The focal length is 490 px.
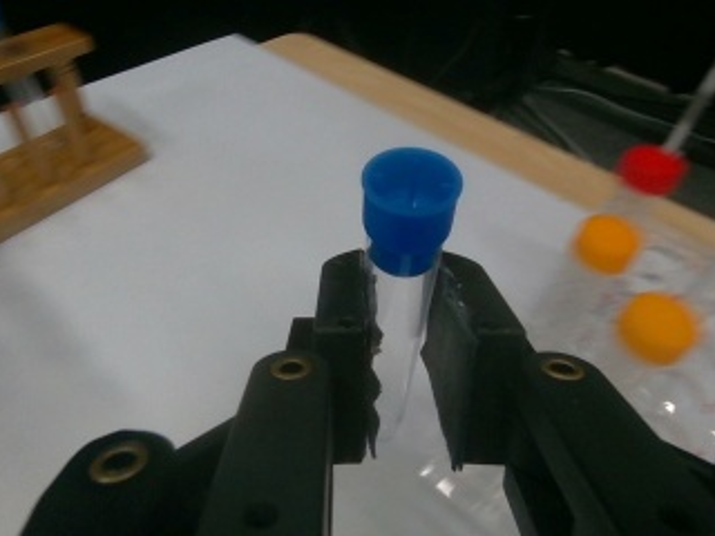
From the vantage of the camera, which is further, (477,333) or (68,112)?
(68,112)

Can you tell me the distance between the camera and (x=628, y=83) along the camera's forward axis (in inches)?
73.72

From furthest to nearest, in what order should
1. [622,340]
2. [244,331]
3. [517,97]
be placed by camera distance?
[517,97], [244,331], [622,340]

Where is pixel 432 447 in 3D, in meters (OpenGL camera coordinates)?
(0.036, -0.087, -0.236)

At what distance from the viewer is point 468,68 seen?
148.0 cm

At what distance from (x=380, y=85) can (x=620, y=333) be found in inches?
17.13

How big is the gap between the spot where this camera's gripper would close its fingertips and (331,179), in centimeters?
27.4

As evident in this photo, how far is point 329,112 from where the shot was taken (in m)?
0.44

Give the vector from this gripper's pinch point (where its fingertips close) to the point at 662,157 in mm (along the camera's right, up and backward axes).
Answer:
(112, 50, -78)

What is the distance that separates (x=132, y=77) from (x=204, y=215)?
0.22 metres

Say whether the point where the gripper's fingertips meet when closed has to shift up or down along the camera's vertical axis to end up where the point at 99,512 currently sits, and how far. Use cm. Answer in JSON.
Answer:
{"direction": "down", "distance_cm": 1.9}

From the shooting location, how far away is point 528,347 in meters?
0.08

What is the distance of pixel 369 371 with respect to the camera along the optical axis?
83 millimetres

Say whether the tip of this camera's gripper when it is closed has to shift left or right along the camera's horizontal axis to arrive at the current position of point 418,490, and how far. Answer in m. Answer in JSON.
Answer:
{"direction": "right", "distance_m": 0.021}

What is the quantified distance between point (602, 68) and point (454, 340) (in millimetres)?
2240

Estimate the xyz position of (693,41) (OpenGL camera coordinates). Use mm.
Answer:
(1184, 799, -1716)

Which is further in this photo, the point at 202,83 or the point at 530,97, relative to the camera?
the point at 530,97

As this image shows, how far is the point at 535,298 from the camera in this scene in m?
0.30

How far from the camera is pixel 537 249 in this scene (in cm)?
33.6

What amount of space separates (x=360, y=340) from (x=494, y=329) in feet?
0.07

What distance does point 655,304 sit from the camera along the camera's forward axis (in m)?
0.14

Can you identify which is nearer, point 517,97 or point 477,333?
point 477,333

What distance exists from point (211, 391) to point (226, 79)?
336 millimetres

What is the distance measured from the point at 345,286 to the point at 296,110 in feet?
1.27

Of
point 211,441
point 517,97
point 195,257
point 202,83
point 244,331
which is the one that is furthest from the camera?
point 517,97

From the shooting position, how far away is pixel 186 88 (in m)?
0.45

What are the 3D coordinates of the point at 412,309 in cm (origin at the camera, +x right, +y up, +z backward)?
(0.9, -0.7, -8.2)
